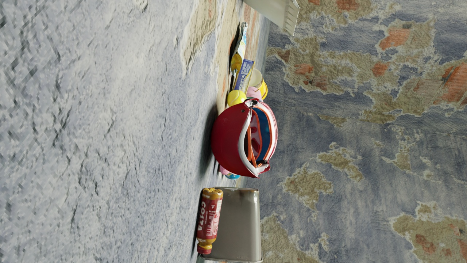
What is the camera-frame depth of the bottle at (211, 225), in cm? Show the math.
Opposite edges: (213, 187), (203, 254)
Actual span parallel to the image plane ≈ 18.6 cm
Span in pixels = √((213 − 203)² + (254 − 187)²) = 68 px
Focal length ≈ 330 px
Depth = focal length × actual span ÷ span in pixels = 330 × 18.6 ÷ 68 = 90.3 cm
